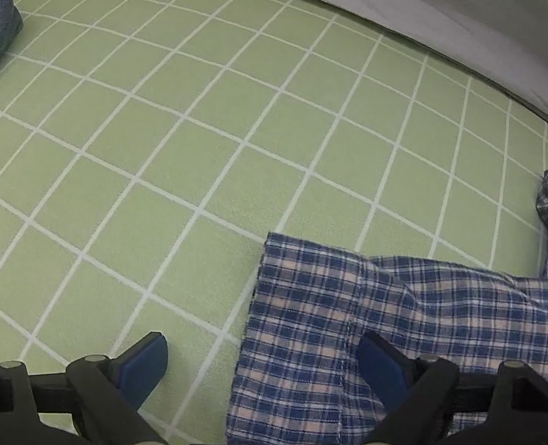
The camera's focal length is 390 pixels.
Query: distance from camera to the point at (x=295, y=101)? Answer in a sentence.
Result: I'd estimate 21.8 cm.
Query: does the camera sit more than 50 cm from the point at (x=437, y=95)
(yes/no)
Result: No
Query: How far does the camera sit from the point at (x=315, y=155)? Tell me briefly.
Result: Maybe 20.3 cm.
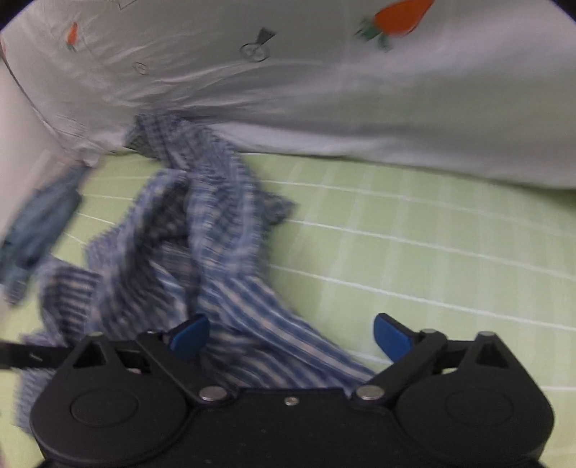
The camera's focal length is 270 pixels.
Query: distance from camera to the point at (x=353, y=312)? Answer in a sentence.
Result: I'd estimate 16.9 cm.
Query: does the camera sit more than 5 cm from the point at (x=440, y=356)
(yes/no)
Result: Yes
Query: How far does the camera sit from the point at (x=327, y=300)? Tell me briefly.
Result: Maybe 17.8 cm.
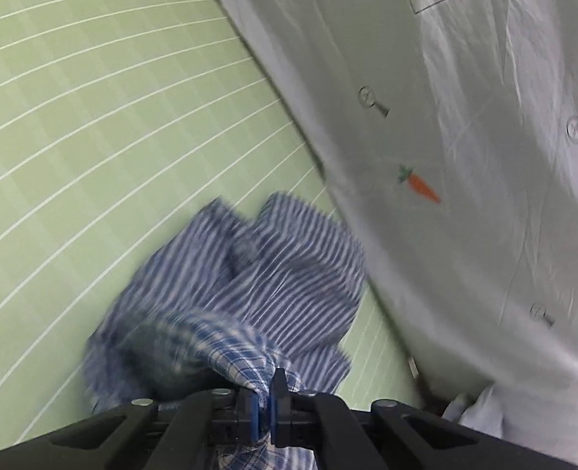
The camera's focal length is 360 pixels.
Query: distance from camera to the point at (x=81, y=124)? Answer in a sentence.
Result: I'd estimate 26.3 cm.
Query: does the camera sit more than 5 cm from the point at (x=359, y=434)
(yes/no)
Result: Yes
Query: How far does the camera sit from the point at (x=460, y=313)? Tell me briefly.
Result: Maybe 50.4 cm.
